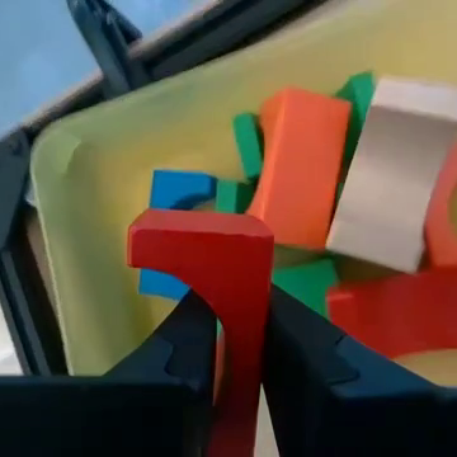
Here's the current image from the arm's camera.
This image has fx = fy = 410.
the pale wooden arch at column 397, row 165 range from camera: 14 cm
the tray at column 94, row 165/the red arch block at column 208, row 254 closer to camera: The red arch block
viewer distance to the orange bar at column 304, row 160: 16 cm
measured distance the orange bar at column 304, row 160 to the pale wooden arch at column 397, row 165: 3 cm
